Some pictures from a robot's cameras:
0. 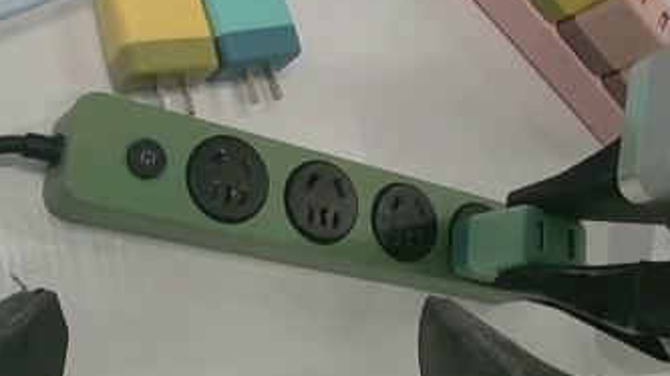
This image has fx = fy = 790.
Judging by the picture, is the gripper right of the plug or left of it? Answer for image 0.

Left

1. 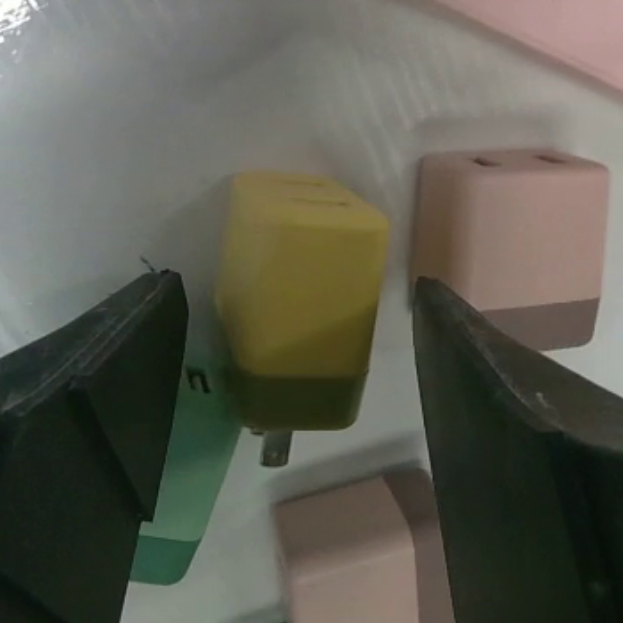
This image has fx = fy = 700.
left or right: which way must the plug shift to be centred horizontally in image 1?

Left

